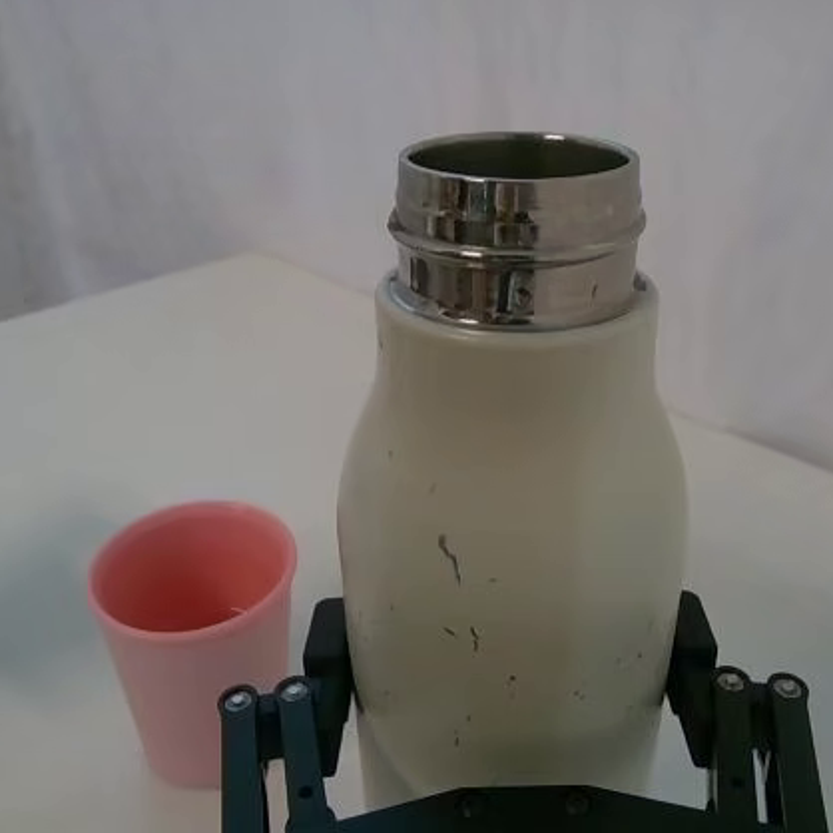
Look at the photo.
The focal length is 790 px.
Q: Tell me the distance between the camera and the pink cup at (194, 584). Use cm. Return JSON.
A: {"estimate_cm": 29.8}
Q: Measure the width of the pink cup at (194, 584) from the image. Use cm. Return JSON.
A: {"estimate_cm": 5.7}
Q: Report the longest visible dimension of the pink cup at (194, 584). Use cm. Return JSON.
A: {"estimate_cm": 9.9}
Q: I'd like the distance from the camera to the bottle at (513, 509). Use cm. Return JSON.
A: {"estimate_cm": 12.0}
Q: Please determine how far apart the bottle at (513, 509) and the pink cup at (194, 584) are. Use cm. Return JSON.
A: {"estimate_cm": 22.0}
